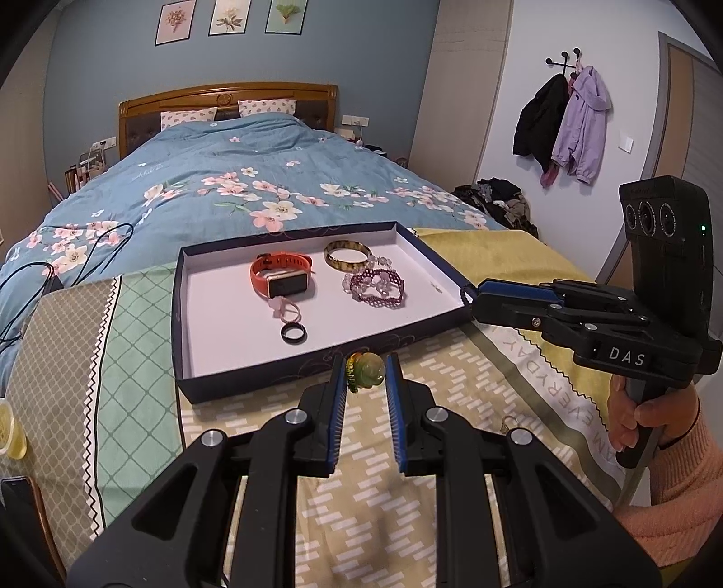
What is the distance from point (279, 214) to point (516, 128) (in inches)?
72.00

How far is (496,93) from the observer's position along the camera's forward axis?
1.52 metres

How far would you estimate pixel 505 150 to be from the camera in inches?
64.28

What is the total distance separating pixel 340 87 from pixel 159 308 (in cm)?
244.5

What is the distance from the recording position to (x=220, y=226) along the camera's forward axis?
0.48 m

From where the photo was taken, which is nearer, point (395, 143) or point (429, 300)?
point (429, 300)

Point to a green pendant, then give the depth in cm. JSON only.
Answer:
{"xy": [366, 372], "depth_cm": 12.0}

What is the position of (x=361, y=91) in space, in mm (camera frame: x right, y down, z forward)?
(-31, -1772, 2009)

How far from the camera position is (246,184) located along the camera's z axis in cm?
71.8

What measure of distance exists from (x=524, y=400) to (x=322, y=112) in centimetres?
236.8

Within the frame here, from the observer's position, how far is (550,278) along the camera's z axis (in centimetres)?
41.6

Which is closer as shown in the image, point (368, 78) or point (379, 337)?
point (379, 337)

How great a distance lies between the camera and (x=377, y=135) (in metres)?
2.36

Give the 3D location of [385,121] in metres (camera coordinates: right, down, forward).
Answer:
(0.195, -1.610, 2.293)

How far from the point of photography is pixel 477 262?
41.6 centimetres

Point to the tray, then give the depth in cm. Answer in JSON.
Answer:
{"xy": [189, 326], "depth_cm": 22.5}

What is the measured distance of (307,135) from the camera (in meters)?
1.63

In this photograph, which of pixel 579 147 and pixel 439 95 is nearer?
pixel 579 147

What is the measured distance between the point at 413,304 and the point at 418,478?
19.0cm
